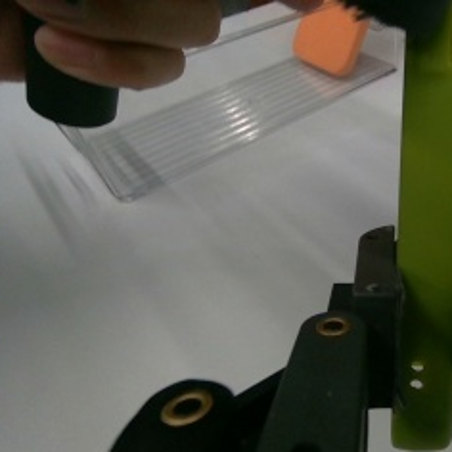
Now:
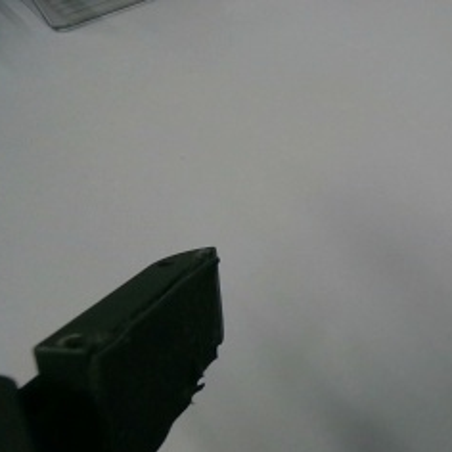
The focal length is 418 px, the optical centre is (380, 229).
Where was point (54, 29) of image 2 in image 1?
[119, 199]
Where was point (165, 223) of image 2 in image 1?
out of view
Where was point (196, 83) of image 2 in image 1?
[264, 273]
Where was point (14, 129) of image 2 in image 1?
[73, 336]
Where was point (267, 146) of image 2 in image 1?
hidden
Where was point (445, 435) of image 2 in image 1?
out of view
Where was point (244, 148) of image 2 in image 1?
hidden
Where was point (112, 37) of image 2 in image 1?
[174, 206]
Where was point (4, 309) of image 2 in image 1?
out of view
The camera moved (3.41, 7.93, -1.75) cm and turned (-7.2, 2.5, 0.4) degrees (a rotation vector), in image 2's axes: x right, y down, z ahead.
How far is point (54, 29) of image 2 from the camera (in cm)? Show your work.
Match in image 1: (119, 199)
Lens distortion: small
With the camera's turn undone = (119, 199) rotated by (7.2, -2.5, -0.4) degrees = (88, 146)
Shift in y = 146 − 29 = 117 px
Pixels from centre = 146 − 229 = -83 px
Depth = (focal length × move down − pixels from centre × move ahead) / shift = (418 × 7.93 − (-83) × (-1.75)) / 117 = (3314.74 − 145.25) / 117 = 3169.49 / 117 = 27.1 cm
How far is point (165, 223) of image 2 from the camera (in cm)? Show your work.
Match in image 1: out of view, so can't triangulate
Depth by eye ≈ 17.4 cm
